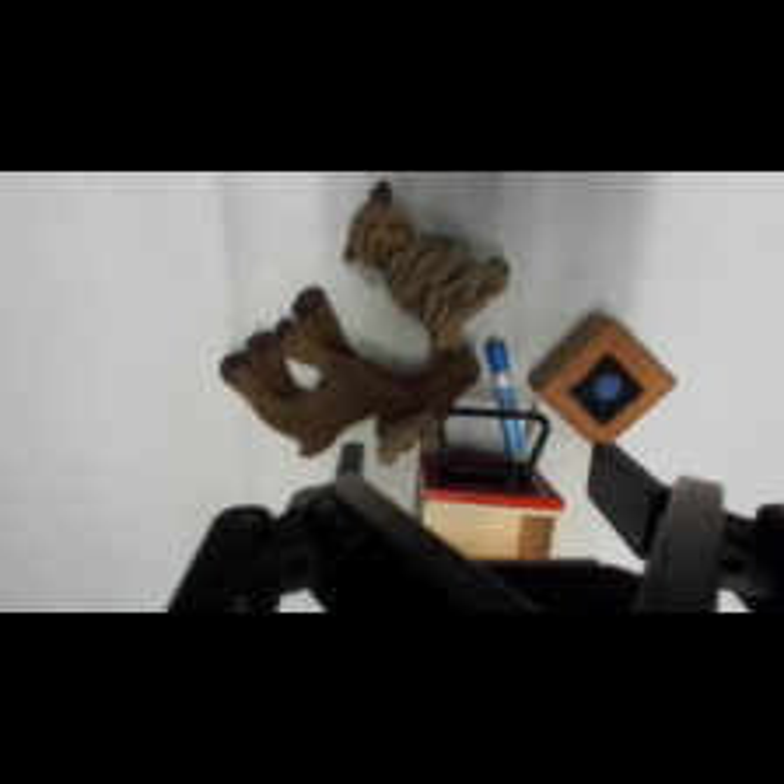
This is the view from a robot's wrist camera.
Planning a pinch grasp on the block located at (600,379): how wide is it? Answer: It measures about 9.5 centimetres.
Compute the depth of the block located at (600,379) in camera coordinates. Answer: Somewhere near 36.8 centimetres.
